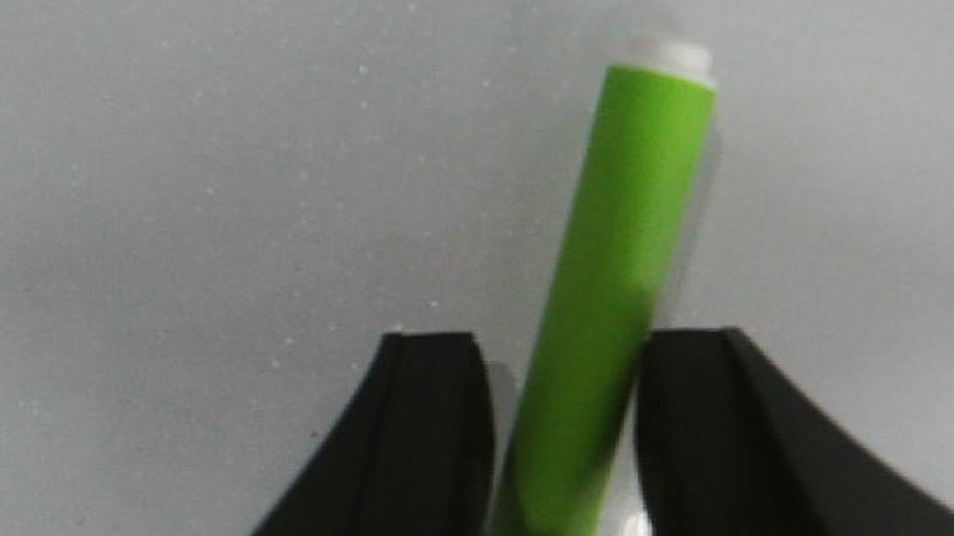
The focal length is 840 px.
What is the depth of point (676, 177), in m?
0.111
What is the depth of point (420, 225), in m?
0.128
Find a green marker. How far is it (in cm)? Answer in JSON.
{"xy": [655, 109], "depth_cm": 10.9}
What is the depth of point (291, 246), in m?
0.129
